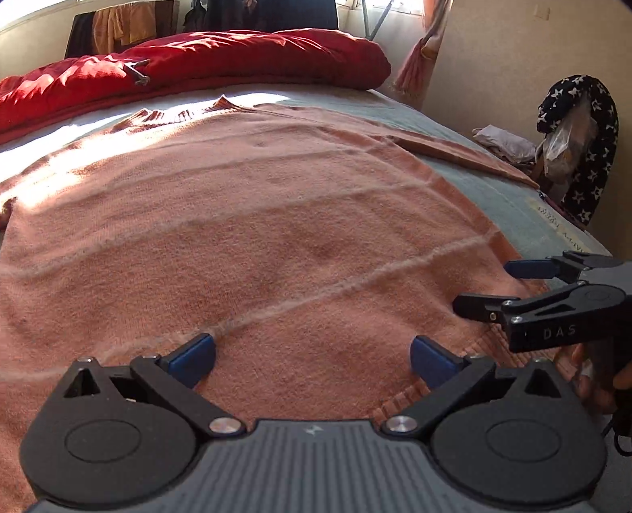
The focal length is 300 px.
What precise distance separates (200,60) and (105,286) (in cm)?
64.9

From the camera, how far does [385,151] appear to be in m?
0.365

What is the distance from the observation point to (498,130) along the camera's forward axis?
3.630 feet

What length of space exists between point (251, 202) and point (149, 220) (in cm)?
8.2

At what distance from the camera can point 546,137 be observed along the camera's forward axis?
827 mm

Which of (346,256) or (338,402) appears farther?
(346,256)

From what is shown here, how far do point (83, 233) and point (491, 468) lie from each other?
26.1cm

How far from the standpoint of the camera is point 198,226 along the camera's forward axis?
8.01 inches

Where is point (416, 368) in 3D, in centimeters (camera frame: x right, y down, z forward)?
(4.9, 5.5, 13.4)

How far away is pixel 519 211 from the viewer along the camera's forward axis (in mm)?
371

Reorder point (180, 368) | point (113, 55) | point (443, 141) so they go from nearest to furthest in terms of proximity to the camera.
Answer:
point (180, 368), point (443, 141), point (113, 55)

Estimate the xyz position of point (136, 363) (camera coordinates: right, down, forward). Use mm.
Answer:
(-60, 35, 82)

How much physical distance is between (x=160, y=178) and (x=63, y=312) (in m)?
0.156

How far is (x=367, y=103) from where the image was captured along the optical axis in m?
0.692

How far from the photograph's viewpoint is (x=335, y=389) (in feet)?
0.443

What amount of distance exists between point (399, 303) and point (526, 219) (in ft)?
1.033

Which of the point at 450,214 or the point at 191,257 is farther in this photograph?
the point at 450,214

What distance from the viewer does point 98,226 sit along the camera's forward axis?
187 mm

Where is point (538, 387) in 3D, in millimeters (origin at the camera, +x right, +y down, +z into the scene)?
(69, 40, 67)

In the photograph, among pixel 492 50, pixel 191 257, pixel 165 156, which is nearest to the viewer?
pixel 191 257

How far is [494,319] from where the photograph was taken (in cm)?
16.4

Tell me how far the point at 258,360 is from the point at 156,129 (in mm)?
361

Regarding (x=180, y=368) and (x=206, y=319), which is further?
(x=206, y=319)
